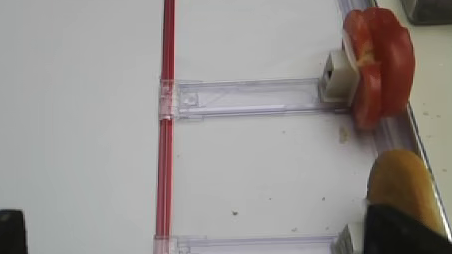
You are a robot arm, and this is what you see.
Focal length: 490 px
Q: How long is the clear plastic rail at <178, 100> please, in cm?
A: Around 13.3 centimeters, longest side.
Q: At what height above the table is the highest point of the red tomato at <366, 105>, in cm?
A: Its top is 6.1 centimeters up.
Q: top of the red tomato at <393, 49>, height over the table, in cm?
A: Its top is 7.6 centimeters up.
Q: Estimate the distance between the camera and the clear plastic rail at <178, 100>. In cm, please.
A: Maybe 41.2 centimeters.
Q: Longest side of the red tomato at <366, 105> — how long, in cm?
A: It comes to about 4.8 centimeters.
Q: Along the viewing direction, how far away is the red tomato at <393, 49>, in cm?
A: 33.4 centimeters or so.
